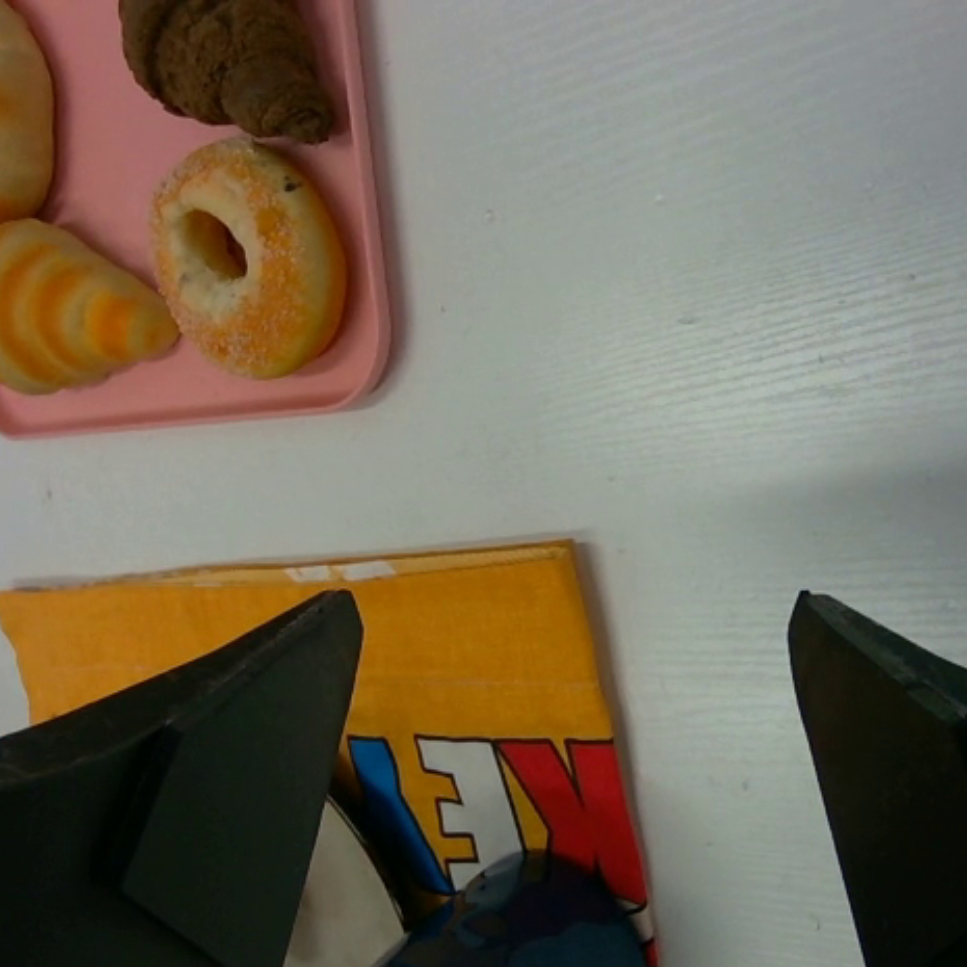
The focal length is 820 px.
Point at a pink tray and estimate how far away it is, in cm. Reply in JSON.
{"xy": [121, 140], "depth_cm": 37.6}
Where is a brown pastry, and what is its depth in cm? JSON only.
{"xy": [217, 61], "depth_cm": 28.9}
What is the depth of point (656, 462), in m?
0.276
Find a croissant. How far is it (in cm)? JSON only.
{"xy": [50, 317], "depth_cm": 36.3}
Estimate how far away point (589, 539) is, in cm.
29.3
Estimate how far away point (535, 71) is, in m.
0.274
